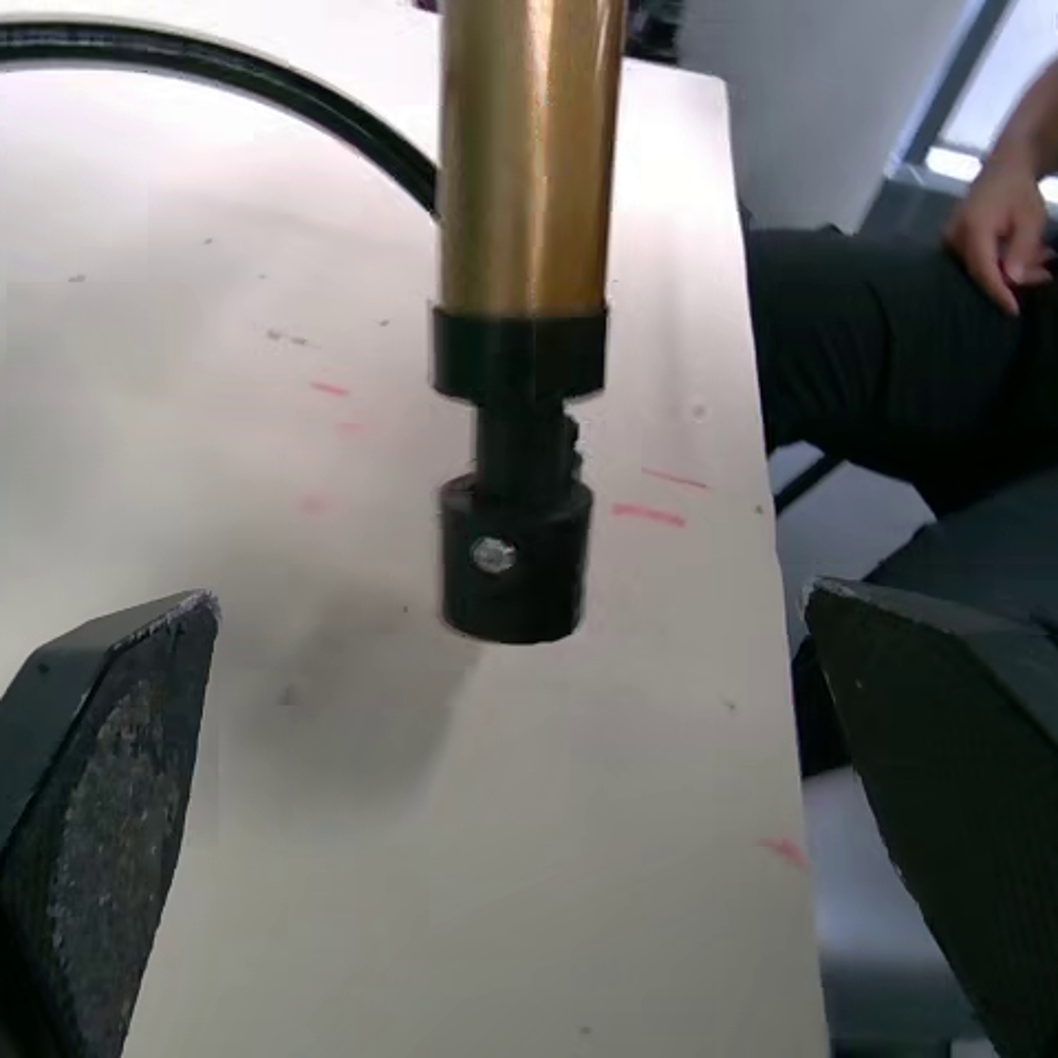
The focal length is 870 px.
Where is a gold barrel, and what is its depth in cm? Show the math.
Position in the image: (530, 65)
Edges: (442, 157), (611, 159)
Size in pixels = sqrt((611 - 442)^2 + (159 - 157)^2) = 169 px
Physical size: about 2.4 cm
Depth = focal length * physical size / size in pixels = 870 * 2.4 / 169 = 12.4 cm
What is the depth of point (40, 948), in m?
0.059
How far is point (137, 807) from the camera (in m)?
0.074
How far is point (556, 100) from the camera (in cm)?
11.7
